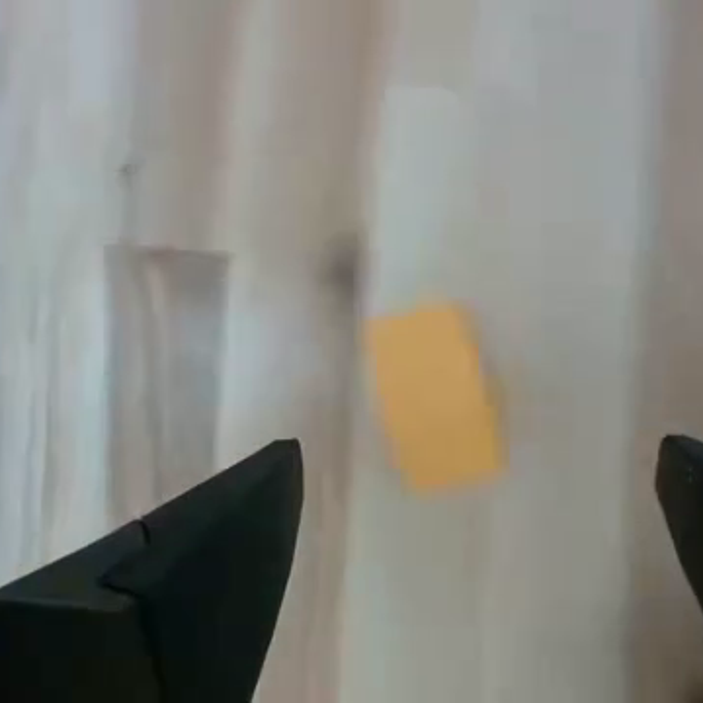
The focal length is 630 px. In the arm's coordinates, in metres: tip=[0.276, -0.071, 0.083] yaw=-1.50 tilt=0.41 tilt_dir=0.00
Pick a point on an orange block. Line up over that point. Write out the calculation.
Orange block: pixel (422, 350)
Spot straight below the gripper: (447, 437)
Error right in the picture ~ -0.007 m
Error up in the picture ~ 0.028 m
Picture right, in the arm's axes = (cos(yaw), sin(yaw)) = (cos(-1.50), sin(-1.50)) = (0.071, -0.997)
Picture up, in the arm's axes = (-sin(yaw), cos(yaw)) = (0.997, 0.071)
Move = error right * picture right + error up * picture up = -0.007 * (0.071, -0.997) + 0.028 * (0.997, 0.071) = (0.027, 0.009) m
New position = tip + move = (0.276, -0.071) + (0.027, 0.009) = (0.303, -0.062) m
Length of the move = sqrt(0.027**2 + 0.009**2) = 0.028 m
Lined up before moving (within 0.02 m)? 0.028 >= 0.02, so no
